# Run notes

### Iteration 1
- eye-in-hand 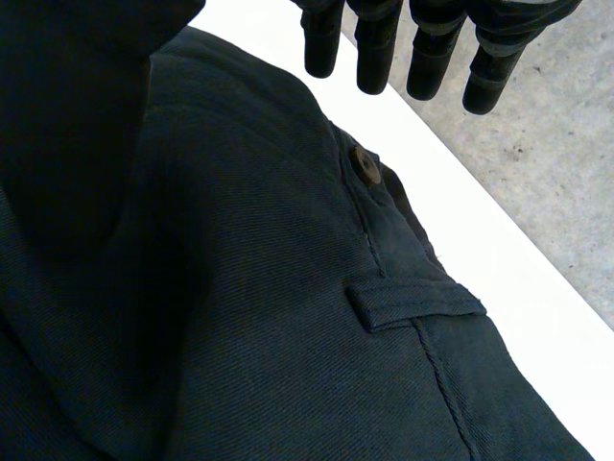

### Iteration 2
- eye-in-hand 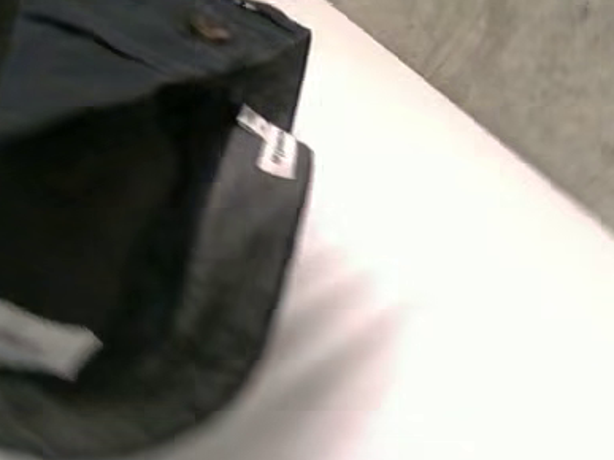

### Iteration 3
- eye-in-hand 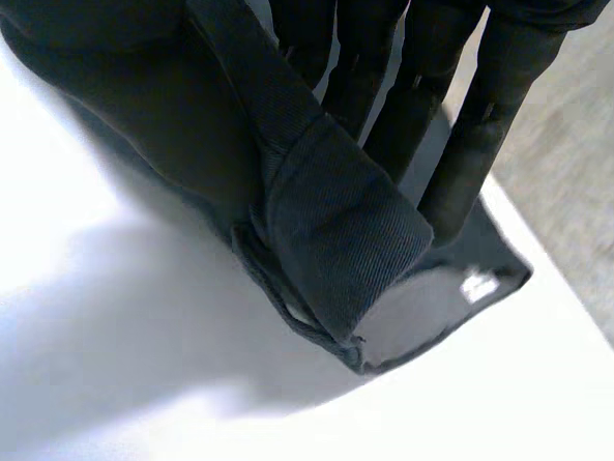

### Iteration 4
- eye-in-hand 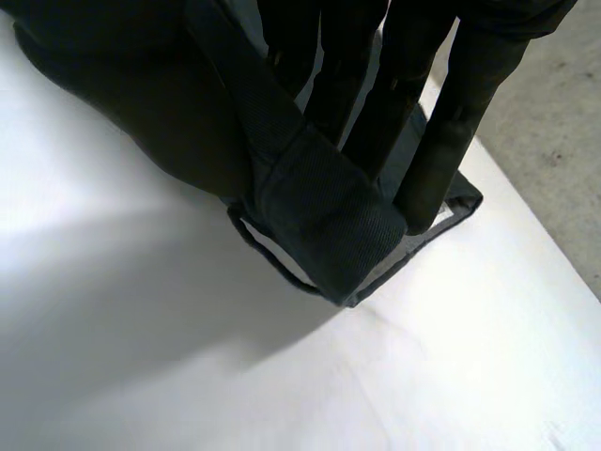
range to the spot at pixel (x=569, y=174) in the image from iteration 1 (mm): 546
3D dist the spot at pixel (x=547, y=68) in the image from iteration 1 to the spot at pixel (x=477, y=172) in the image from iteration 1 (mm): 171
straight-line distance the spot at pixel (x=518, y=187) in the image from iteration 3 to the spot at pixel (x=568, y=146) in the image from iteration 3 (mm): 83
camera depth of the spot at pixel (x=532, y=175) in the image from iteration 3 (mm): 586
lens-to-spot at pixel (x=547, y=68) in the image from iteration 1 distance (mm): 534
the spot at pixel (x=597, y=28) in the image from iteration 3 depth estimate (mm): 529
